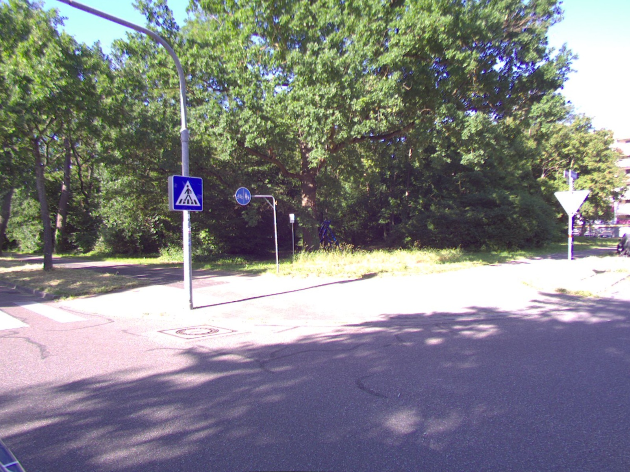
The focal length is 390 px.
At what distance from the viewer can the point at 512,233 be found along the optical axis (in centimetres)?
2675

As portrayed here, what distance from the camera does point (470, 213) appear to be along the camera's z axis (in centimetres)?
2868

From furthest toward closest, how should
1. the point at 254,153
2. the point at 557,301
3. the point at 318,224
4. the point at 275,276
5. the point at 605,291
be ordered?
the point at 318,224 → the point at 254,153 → the point at 275,276 → the point at 605,291 → the point at 557,301

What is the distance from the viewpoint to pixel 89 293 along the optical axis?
36.5 ft

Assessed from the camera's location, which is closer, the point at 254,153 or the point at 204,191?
the point at 204,191

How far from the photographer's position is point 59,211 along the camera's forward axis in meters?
33.5

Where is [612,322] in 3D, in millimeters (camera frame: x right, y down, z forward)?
(5181, 1466, 7228)

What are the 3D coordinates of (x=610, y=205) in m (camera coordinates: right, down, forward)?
(26.80, -2.66, 37.49)

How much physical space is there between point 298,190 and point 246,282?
475 inches

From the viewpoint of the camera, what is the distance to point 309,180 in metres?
23.6

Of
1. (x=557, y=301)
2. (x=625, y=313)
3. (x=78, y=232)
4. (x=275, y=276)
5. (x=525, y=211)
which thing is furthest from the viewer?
(x=78, y=232)

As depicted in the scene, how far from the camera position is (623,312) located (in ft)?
27.0

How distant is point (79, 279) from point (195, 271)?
186 inches

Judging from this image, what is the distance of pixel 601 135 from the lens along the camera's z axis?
37429 millimetres

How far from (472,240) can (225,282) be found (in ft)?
64.2

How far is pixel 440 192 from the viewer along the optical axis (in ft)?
108

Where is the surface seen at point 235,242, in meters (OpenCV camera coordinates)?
(-4.54, 0.37, 22.08)

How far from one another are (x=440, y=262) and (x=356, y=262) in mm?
3890

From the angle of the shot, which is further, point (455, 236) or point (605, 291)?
point (455, 236)

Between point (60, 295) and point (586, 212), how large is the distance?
40.3m

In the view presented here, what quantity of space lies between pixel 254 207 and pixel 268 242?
8.31 m

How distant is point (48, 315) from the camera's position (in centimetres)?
811

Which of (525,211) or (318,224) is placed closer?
(318,224)
